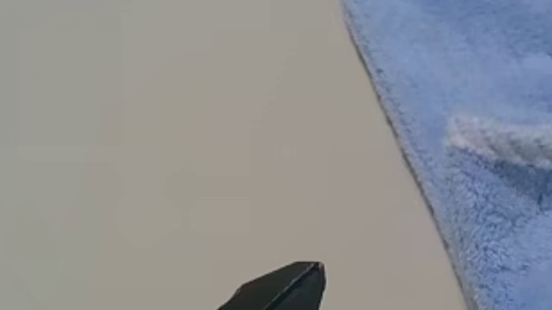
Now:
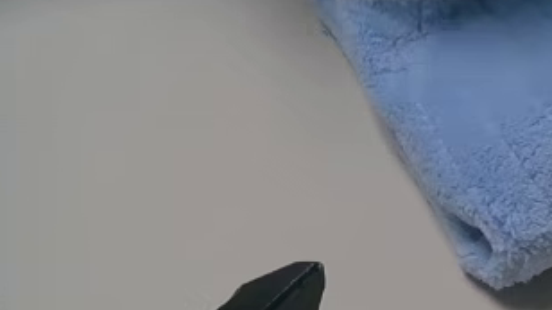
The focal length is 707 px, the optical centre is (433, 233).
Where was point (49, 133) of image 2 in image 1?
out of view
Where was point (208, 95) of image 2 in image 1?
[144, 95]
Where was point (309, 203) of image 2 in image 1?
[248, 225]
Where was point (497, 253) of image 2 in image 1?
moved
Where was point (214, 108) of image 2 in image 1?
[149, 110]
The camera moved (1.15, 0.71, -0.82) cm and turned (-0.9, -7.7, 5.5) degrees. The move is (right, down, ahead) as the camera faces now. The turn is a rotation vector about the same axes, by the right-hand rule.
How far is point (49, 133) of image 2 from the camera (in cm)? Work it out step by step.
Same point in image 1: out of view, so can't triangulate
Estimated depth ≈ 21.5 cm
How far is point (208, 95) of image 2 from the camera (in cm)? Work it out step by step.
Same point in image 1: (144, 95)
Lens distortion: small
Without the rotation = (144, 95) rotated by (0.9, 7.7, -5.5) degrees = (237, 113)
Shift in x = 237 − 208 = 29 px
Pixels from centre = 237 − 433 = -196 px
Depth = (focal length × move right − pixels from centre × move ahead) / shift = (707 × 1.15 − (-196) × (-0.82)) / 29 = (813.05 − 160.72) / 29 = 652.33 / 29 = 22.5 cm
